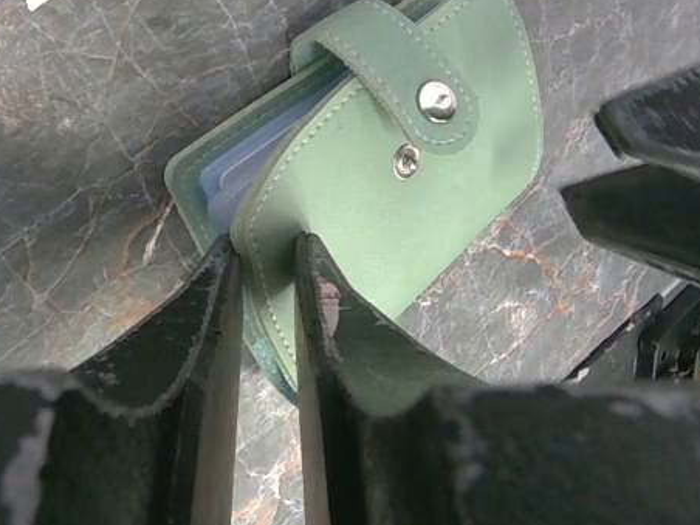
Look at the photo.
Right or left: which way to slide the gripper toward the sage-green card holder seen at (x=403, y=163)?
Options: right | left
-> right
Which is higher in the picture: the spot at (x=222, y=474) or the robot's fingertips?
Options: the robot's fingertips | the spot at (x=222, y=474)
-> the robot's fingertips
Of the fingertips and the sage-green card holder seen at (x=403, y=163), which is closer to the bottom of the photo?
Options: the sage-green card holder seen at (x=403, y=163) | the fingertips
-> the fingertips
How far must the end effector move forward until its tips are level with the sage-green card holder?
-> 0.9 inches
